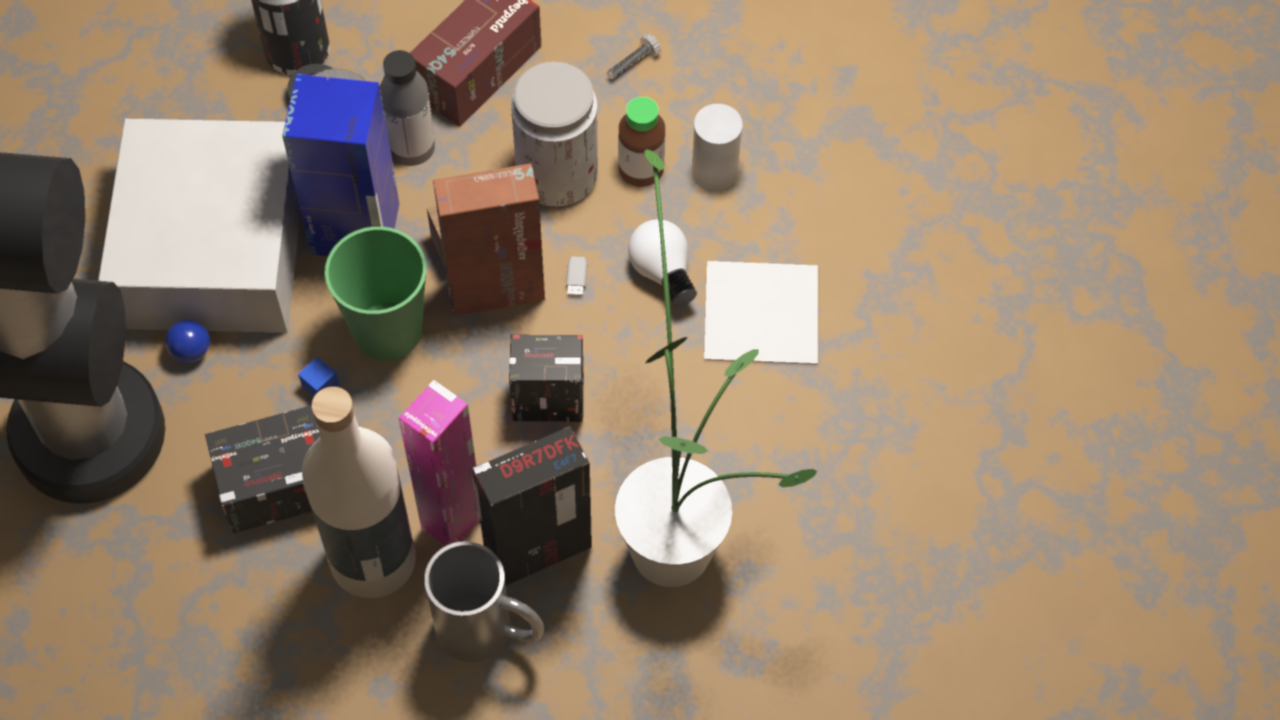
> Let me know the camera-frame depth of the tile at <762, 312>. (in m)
1.96
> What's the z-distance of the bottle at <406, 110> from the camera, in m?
1.96
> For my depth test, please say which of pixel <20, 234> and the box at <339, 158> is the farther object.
box at <339, 158>
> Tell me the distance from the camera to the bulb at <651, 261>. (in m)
1.94
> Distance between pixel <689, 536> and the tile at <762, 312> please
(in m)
0.29
